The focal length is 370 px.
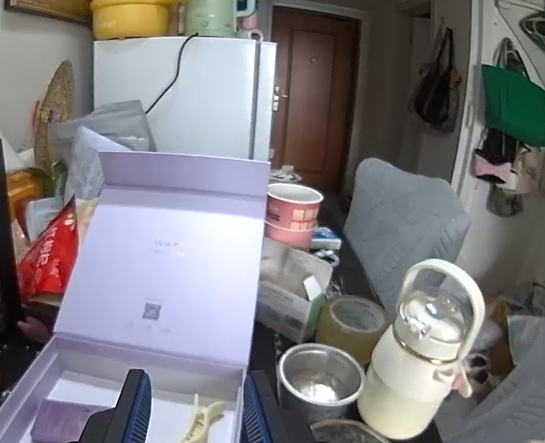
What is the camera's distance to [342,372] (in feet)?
1.346

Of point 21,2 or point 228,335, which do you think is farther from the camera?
point 21,2

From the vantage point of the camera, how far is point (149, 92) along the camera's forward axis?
0.952m

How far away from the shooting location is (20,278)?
417 mm

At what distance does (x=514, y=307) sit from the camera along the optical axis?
5.284 ft

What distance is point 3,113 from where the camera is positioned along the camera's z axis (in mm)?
622

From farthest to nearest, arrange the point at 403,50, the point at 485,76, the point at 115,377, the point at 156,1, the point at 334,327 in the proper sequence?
the point at 403,50
the point at 485,76
the point at 156,1
the point at 334,327
the point at 115,377

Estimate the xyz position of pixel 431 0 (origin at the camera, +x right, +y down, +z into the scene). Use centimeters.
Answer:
(116.2, -154.5, 210.3)

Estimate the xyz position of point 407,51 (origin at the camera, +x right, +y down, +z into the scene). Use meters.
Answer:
(1.190, -1.449, 2.799)

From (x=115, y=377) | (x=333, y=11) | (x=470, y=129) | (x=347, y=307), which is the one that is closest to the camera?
(x=115, y=377)

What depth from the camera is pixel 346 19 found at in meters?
3.462

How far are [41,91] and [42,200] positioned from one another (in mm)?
412

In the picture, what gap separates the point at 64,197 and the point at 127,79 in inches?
19.57

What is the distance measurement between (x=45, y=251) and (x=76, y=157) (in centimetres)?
21.4

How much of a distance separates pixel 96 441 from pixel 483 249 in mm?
2269

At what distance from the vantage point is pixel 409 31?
2.752 meters

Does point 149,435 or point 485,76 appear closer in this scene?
point 149,435

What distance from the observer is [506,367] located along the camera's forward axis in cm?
138.9

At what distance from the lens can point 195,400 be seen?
350mm

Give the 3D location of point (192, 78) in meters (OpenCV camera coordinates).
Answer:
(-0.199, -0.397, 0.956)

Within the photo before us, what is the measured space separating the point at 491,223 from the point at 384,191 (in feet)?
4.675

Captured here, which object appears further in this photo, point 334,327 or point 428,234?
point 428,234

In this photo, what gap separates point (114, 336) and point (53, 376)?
0.092 metres
